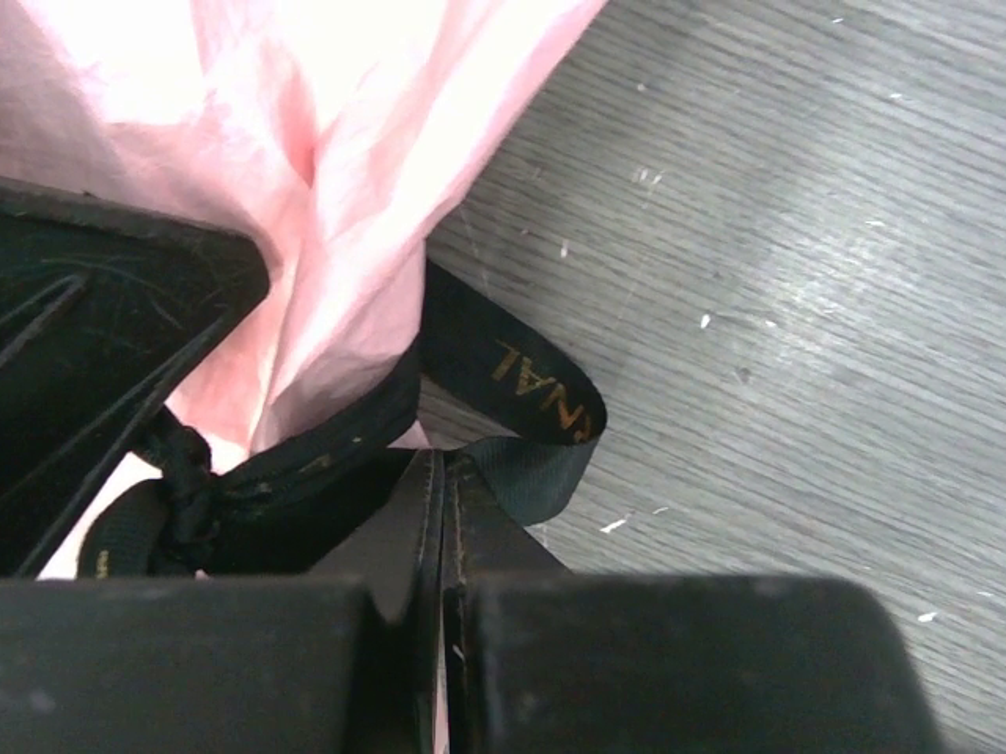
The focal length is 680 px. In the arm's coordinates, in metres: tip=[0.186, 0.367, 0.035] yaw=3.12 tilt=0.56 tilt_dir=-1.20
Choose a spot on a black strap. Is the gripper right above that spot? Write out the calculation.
Black strap: at (480, 352)
Where the gripper would land: (466, 422)
Error right in the image ≈ 0.005 m
Error up in the image ≈ 0.020 m
Image right, in the arm's axes = (cos(yaw), sin(yaw)) = (cos(3.12), sin(3.12)) = (-1.000, 0.022)
Image up, in the arm's axes = (-sin(yaw), cos(yaw)) = (-0.022, -1.000)
Move = error right * image right + error up * image up = 0.005 * (-1.000, 0.022) + 0.020 * (-0.022, -1.000) = (-0.005, -0.020) m
Target = tip + move = (0.186, 0.367) + (-0.005, -0.020) = (0.181, 0.347) m
Length of the move = sqrt((-0.005)^2 + (-0.020)^2) = 0.021 m
Lined up (within 0.02 m)? 0.021 >= 0.02, so no
